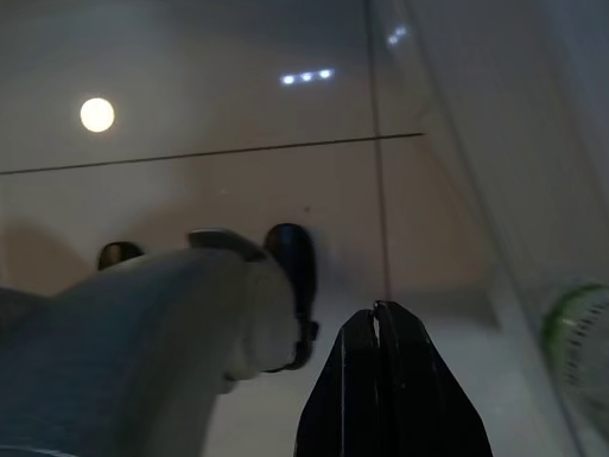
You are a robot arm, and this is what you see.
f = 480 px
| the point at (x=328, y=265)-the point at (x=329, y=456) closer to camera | the point at (x=329, y=456) |
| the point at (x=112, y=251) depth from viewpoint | 68.7 cm |
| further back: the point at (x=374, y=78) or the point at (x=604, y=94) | the point at (x=374, y=78) |
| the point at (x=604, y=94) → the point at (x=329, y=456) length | 32.6 cm |
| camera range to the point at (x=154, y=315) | 15.9 cm |
